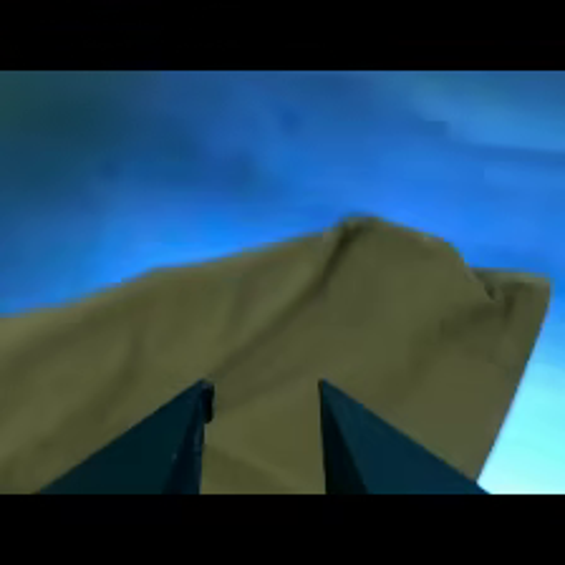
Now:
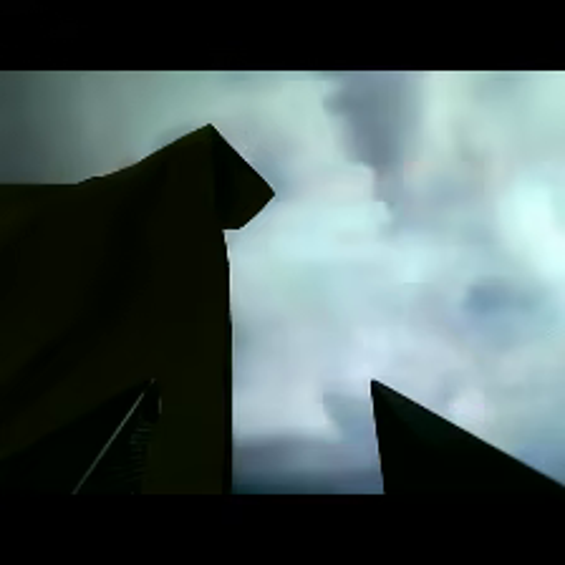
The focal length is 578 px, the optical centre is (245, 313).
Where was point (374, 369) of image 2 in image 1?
out of view
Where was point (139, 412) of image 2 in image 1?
on the gripper
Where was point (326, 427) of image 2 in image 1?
out of view
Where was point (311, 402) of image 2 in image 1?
out of view
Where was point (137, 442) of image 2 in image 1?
on the gripper
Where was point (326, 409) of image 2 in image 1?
out of view
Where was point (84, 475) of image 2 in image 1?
on the gripper
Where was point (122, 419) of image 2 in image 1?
on the gripper
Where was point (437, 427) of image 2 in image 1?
on the gripper
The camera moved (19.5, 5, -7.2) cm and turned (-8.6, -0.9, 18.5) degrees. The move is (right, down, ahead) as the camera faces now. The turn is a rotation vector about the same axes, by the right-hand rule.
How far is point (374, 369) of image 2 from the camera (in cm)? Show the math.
Match in image 1: out of view, so can't triangulate
Depth by eye ≈ 39.7 cm
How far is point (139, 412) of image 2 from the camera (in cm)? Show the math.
Match in image 1: it moves with the camera, so can't triangulate
Depth by eye ≈ 14.8 cm
